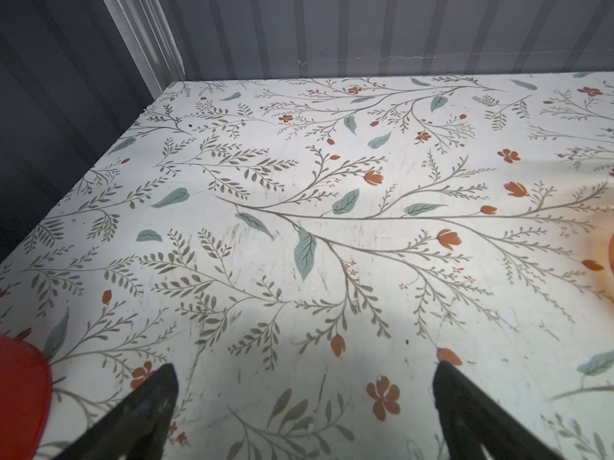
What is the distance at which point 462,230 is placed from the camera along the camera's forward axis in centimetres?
18.1

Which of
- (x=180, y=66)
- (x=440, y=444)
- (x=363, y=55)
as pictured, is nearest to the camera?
(x=440, y=444)

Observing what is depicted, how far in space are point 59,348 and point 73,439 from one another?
5.4 centimetres

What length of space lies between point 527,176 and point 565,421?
0.160m

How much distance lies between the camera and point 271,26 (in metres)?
0.347

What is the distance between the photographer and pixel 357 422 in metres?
0.123

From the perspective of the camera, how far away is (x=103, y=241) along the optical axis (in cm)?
20.3

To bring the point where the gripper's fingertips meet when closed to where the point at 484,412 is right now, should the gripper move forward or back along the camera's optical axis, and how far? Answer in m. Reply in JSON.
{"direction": "back", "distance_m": 0.024}

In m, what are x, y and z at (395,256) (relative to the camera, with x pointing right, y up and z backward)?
(0.059, -0.016, -0.174)

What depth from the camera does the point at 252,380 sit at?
137mm

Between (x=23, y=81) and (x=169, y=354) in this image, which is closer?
(x=169, y=354)

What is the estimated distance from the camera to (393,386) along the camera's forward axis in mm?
130

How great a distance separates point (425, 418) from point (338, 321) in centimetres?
5.8

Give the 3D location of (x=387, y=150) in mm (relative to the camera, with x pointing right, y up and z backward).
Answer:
(74, 69, -240)

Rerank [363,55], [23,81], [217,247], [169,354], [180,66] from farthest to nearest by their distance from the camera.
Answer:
1. [180,66]
2. [363,55]
3. [23,81]
4. [217,247]
5. [169,354]

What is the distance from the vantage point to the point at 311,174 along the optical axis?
0.228m

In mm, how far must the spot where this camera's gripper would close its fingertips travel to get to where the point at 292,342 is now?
53

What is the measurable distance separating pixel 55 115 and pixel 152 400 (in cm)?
32.5

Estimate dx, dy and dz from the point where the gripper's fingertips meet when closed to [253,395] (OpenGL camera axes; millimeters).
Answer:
(-26, -29, -38)

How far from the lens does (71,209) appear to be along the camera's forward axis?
22.8 centimetres

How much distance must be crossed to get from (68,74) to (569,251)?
47.1 cm

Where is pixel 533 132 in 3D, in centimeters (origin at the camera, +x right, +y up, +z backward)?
(20.6, 8.3, -23.8)

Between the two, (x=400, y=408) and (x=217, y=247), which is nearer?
(x=400, y=408)

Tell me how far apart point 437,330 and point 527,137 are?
0.665 feet

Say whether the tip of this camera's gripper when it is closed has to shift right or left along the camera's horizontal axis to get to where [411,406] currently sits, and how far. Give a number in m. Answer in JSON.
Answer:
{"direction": "right", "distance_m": 0.052}

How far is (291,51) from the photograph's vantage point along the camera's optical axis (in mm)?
366
